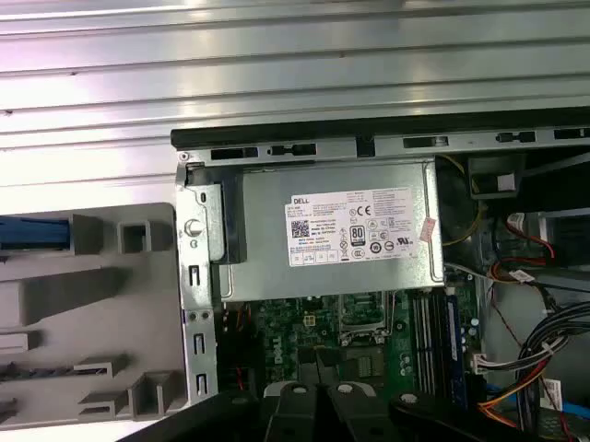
| point (x=120, y=394) distance to camera | 0.352 metres |
| closer one (point (x=526, y=240), point (x=445, y=175)) | Point (x=526, y=240) |
| spatial distance point (x=14, y=178) to point (x=445, y=175) | 0.446 metres |
| measured depth of point (x=345, y=241) | 0.220 metres |
| distance point (x=371, y=372) to point (x=457, y=306) | 0.104 metres |
